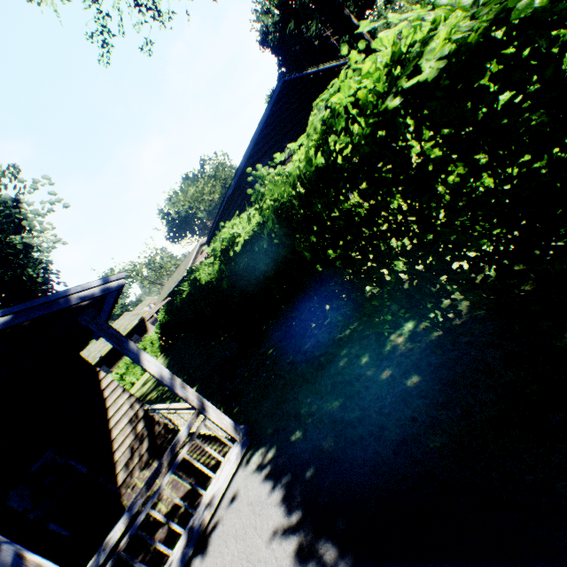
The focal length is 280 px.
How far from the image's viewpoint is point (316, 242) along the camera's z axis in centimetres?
372

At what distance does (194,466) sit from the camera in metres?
5.90

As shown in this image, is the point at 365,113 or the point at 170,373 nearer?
the point at 365,113

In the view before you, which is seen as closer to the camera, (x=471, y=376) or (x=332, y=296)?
(x=471, y=376)

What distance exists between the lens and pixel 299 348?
654 centimetres

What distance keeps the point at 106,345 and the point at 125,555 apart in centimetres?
3746

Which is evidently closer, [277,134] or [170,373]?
[170,373]

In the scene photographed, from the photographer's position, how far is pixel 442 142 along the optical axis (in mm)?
1967

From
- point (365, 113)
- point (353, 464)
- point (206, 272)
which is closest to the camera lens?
point (365, 113)

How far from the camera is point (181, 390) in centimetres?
484

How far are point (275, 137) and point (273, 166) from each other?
1.53m

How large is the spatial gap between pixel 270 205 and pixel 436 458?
10.6 feet

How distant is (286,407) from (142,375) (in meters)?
28.2

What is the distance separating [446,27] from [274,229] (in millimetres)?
3126

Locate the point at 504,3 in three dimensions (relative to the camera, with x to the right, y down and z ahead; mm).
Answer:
(1192, -1507, 1528)

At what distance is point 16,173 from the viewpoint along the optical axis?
61.9 feet

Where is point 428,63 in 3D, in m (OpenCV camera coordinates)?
(0.78, -1.18, 1.52)

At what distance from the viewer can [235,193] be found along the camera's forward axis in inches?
594

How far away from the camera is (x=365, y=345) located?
15.8 feet

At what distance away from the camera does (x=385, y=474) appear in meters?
2.94

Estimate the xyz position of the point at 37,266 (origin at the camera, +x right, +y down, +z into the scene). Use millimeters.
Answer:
(-13543, -952, 15617)

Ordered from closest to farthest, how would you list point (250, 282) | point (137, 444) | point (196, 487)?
point (196, 487) → point (250, 282) → point (137, 444)

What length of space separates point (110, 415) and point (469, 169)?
9927 mm
